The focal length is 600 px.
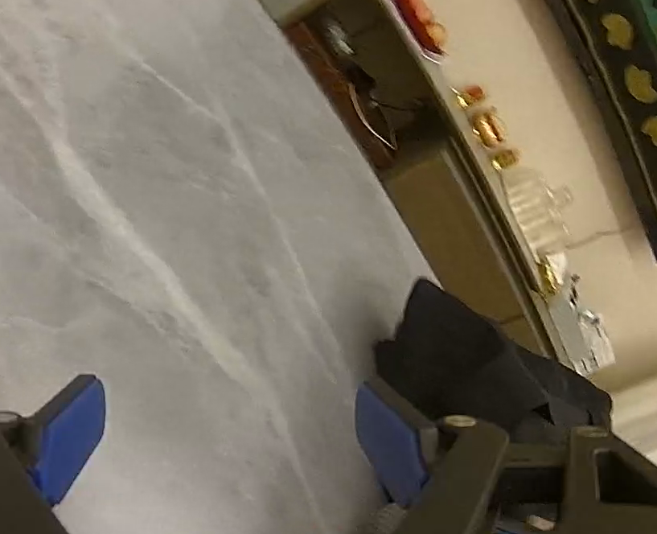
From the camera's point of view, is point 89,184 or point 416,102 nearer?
point 89,184

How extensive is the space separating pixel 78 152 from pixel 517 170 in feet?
5.849

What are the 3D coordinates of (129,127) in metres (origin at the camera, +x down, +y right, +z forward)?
(-0.061, -0.085, 0.246)

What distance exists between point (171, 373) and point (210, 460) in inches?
1.37

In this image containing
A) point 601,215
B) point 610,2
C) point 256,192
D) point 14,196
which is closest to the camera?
point 14,196

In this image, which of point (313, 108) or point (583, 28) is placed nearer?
point (313, 108)

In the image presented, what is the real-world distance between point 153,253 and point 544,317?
5.636ft

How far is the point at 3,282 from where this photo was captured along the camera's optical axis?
164 mm

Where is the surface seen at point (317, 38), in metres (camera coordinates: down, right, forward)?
(-0.590, -0.017, 1.492)

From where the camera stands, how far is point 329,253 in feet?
1.210

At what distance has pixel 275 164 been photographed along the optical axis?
354 mm

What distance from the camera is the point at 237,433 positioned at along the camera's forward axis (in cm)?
22.7

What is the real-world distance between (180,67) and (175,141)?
59mm

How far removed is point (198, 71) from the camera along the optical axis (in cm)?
32.1

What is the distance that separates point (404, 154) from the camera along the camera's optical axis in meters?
1.593

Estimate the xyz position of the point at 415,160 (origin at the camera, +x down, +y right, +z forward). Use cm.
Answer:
(-27.2, 22.8, 153.9)

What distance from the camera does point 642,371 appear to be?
2.160m

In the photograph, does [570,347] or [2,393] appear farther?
[570,347]

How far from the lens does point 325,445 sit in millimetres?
280

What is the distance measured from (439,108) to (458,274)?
0.467 meters

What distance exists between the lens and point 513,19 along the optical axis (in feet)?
5.265

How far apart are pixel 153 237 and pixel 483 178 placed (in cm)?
144.6

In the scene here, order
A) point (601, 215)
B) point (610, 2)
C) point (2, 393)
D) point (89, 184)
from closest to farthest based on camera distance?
point (2, 393)
point (89, 184)
point (610, 2)
point (601, 215)
